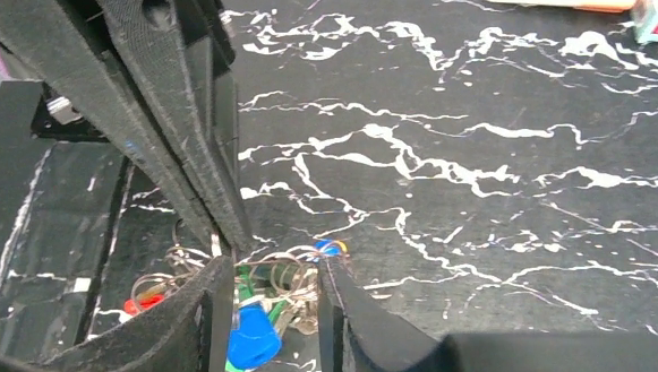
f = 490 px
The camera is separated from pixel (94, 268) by 33.2cm.
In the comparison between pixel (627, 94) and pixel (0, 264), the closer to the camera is pixel (0, 264).
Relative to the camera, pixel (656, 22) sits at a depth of 40.0cm.
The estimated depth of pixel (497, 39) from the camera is 42.1cm.
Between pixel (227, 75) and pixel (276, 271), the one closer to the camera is pixel (227, 75).
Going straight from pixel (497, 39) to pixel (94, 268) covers 36.4cm.
